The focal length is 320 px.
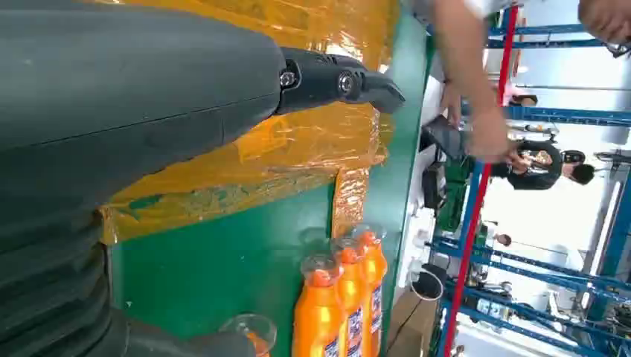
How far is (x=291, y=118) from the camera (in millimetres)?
376

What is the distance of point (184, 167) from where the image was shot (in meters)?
0.273
